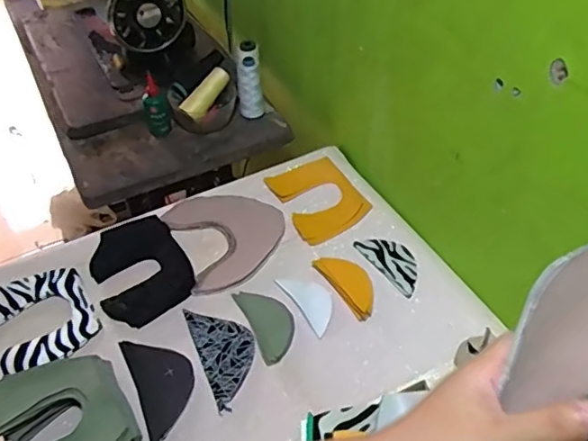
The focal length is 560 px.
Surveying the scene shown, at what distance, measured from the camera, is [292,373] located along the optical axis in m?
0.69

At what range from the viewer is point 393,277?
30.75 inches

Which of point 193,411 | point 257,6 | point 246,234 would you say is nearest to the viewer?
point 193,411

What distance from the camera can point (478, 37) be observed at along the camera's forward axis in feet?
1.97

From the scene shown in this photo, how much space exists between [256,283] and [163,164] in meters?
0.31

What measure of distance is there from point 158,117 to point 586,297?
31.78 inches

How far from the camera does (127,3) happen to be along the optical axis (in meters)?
0.94

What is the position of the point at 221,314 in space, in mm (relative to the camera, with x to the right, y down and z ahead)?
(-97, 125, 742)

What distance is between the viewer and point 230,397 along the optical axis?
2.156 feet

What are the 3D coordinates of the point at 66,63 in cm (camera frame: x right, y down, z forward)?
(-47.7, -32.9, 115.4)

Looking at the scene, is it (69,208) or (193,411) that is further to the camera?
(69,208)

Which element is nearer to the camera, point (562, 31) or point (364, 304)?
point (562, 31)

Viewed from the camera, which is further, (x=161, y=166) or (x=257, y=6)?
(x=257, y=6)

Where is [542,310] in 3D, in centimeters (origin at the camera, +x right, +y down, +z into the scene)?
(13.3, 4.8, 30.5)

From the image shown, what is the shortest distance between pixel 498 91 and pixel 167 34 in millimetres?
640

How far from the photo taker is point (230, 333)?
0.72m

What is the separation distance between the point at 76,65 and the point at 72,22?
18.0 centimetres

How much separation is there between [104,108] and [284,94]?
35.0 centimetres

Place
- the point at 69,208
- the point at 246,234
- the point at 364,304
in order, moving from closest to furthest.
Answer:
the point at 364,304, the point at 246,234, the point at 69,208

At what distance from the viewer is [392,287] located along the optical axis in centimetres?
77.0

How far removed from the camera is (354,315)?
0.73 metres

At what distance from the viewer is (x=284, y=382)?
68.3 cm

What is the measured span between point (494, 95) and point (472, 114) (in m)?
0.05
